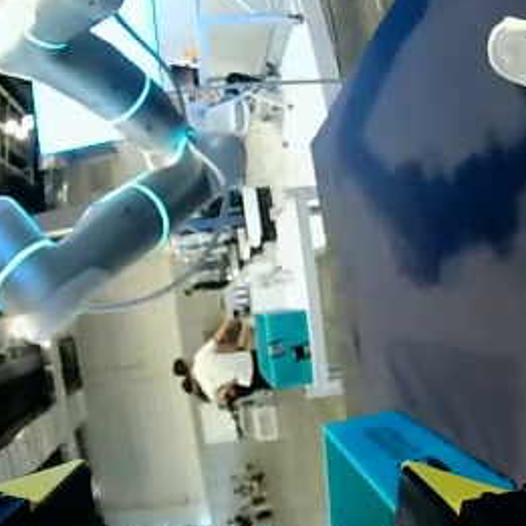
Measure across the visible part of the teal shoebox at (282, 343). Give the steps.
True size ≈ 29.3 cm
Endpoints: (279, 311), (287, 387)
Apparent size = sqrt((287 - 279)^2 + (387 - 311)^2) = 76 px
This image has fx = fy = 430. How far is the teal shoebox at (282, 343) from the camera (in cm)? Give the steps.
Depth = focal length * true size / apparent size = 430 * 29.3 / 76 = 165.8 cm
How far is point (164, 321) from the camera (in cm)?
763.4
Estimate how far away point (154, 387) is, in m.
7.825
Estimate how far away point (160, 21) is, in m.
2.970
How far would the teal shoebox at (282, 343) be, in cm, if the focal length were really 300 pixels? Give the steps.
Depth = focal length * true size / apparent size = 300 * 29.3 / 76 = 115.7 cm
